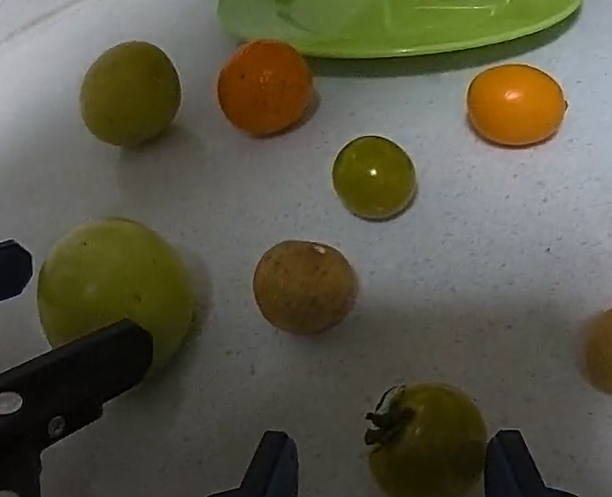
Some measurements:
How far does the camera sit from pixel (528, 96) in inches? 7.5
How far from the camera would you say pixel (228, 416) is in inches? 6.2
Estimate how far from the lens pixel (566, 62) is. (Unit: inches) 9.7
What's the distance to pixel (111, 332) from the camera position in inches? 5.2
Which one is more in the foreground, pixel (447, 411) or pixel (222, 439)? pixel (447, 411)
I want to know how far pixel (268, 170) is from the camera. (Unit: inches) 9.0
